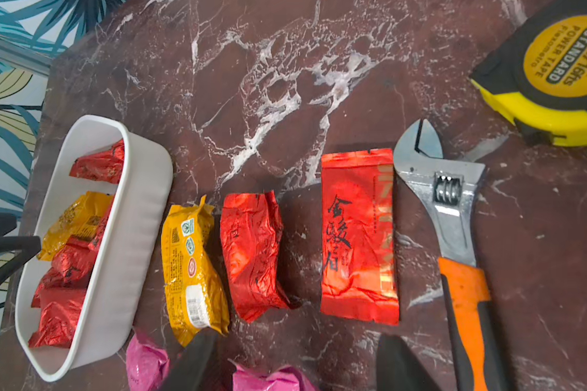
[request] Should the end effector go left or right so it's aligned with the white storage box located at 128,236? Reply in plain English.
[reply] Left, judging by the image.
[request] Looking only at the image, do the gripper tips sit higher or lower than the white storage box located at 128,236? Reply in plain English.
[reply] The gripper tips are lower in the image.
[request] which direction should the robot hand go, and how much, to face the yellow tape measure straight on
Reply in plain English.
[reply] Jog 5.3 in right and 1.7 in up.
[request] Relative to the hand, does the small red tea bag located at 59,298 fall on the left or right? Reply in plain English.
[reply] The small red tea bag located at 59,298? left.
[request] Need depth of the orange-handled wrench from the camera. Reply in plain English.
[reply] 8.6 in or so.
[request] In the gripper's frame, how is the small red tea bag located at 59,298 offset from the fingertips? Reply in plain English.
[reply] Measured from the fingertips in the tool frame, the small red tea bag located at 59,298 lies 9.9 in left, 8.2 in down and 8.0 in forward.
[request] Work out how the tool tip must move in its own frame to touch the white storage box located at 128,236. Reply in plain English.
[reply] The gripper should go 6.6 in left, 5.4 in down and 8.4 in forward.
